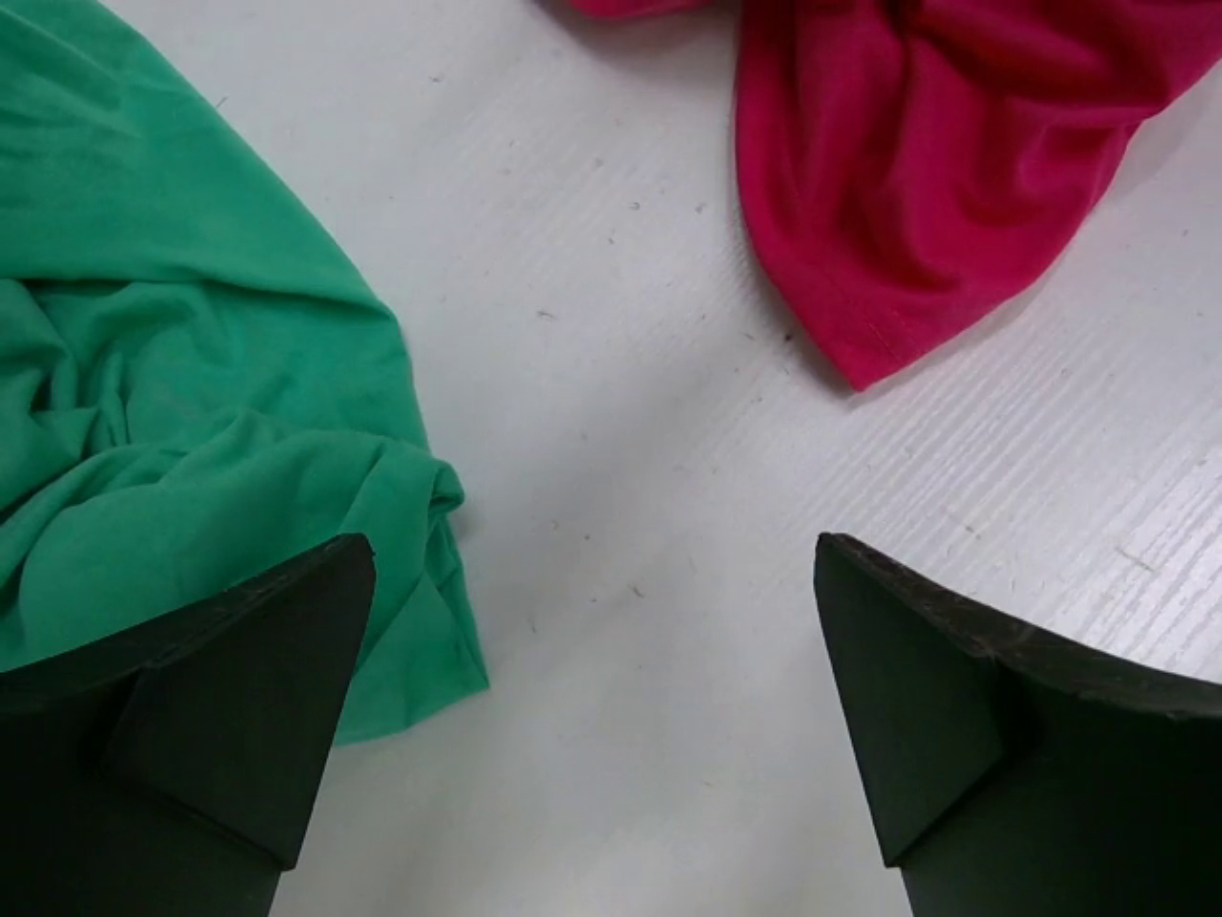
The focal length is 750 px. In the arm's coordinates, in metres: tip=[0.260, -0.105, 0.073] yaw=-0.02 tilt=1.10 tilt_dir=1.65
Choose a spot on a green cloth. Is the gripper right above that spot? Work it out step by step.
Green cloth: pixel (149, 453)
Going straight down, the gripper lands at: (638, 571)
Offset right in the picture ≈ -0.126 m
Offset up in the picture ≈ 0.030 m
Picture right, in the arm's axes = (cos(yaw), sin(yaw)) = (cos(-0.02), sin(-0.02)) = (1.000, -0.020)
Picture up, in the arm's axes = (-sin(yaw), cos(yaw)) = (0.020, 1.000)
Move = offset right × picture right + offset up × picture up = -0.126 × (1.000, -0.020) + 0.030 × (0.020, 1.000) = (-0.125, 0.033) m
Target = tip + move = (0.260, -0.105) + (-0.125, 0.033) = (0.135, -0.072) m
Distance to move = √((-0.125)² + 0.033²) = 0.129 m
Lined up (within 0.02 m)? 0.129 ≥ 0.02, so no
